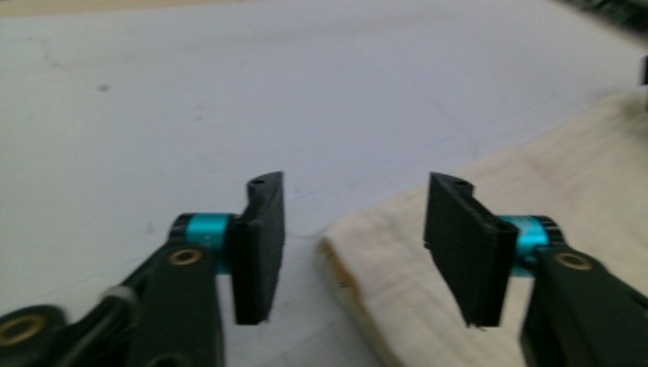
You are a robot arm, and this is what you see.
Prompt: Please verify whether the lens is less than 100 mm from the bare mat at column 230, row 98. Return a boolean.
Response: false

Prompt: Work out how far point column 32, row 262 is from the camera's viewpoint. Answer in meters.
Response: 0.121 m

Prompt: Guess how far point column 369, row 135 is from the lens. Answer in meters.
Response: 0.198 m

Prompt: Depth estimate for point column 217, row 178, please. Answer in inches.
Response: 6.3 in

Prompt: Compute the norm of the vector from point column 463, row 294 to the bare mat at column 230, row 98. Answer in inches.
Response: 6.6 in

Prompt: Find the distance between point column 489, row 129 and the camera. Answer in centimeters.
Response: 22.3 cm

